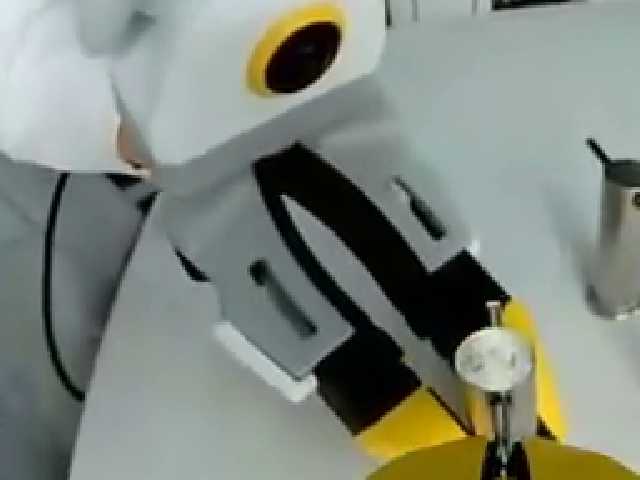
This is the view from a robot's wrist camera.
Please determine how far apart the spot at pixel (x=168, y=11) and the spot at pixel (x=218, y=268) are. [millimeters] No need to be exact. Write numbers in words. Seventy millimetres.
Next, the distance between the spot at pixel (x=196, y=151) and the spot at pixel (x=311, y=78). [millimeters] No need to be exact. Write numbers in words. Thirty-five millimetres.
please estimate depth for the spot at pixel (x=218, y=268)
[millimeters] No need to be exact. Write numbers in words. One hundred forty-nine millimetres.
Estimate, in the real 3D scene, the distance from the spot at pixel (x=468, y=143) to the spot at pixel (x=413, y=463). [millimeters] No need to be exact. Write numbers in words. Two hundred fifty-two millimetres.
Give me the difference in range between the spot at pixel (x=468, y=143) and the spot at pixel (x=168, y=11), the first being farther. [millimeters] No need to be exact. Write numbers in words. Two hundred two millimetres.
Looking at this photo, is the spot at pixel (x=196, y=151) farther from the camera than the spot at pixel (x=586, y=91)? No.
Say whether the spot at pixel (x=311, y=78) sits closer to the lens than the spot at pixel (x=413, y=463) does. No.
